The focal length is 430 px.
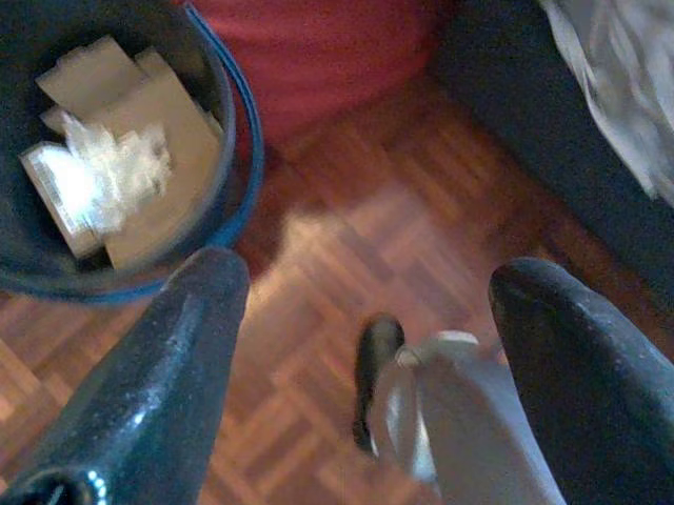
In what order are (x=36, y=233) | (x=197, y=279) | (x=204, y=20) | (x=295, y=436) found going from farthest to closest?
(x=295, y=436)
(x=36, y=233)
(x=204, y=20)
(x=197, y=279)

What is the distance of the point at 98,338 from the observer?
24.34 inches

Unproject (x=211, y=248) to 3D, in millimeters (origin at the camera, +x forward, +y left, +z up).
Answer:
(95, 29, 1)

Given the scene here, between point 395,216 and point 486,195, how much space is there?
150 mm

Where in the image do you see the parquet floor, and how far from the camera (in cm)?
[348,231], 65.5 cm

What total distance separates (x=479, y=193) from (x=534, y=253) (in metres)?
0.13

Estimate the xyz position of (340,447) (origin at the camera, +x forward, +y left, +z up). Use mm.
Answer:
(617, -4, -286)

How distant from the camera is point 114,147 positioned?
503 mm

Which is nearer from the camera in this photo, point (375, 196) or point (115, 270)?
point (115, 270)

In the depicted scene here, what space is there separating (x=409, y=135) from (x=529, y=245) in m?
0.26

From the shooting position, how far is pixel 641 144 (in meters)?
0.46

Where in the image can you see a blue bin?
(238,137)

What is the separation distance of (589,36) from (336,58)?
29.2cm

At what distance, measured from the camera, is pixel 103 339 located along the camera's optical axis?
0.62 m

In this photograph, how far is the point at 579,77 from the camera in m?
0.46

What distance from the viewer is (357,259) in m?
0.65

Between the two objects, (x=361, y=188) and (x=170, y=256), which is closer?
(x=170, y=256)

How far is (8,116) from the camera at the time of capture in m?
0.46

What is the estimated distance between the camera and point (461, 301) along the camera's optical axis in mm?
651
